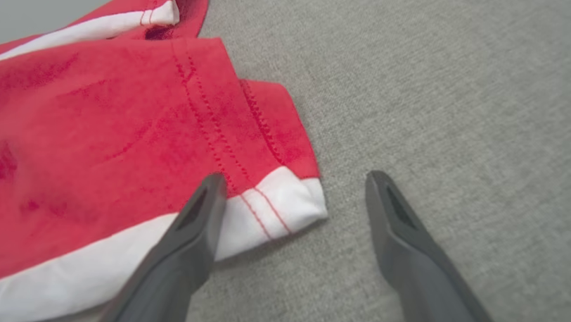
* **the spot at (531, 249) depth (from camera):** 3.3 inches
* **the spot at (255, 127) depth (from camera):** 4.6 inches
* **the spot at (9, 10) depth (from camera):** 21.5 inches
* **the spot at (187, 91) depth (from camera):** 4.8 inches
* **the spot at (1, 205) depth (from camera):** 5.7 inches
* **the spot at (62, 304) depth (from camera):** 4.5 inches
